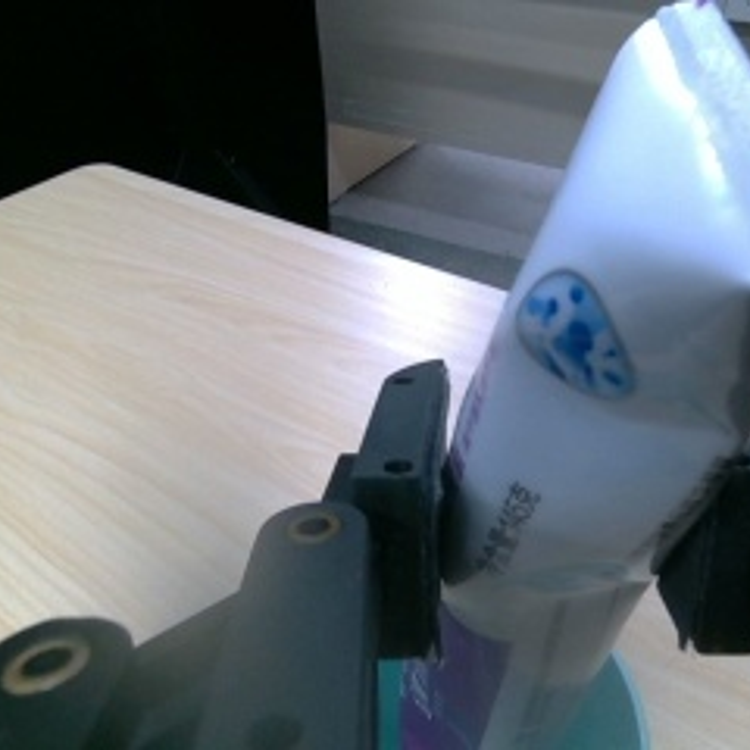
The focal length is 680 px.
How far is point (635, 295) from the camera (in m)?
0.061
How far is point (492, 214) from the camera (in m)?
1.893
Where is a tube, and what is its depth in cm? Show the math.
Position in the image: (629, 423)
Opposite edges: (489, 344), (735, 454)
Size in the image = sqrt((735 - 489)^2 + (454 - 344)^2) = 269 px
Physical size ≈ 2.8 cm
Depth = focal length * physical size / size in the image = 680 * 2.8 / 269 = 7.1 cm
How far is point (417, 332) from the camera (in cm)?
42.1
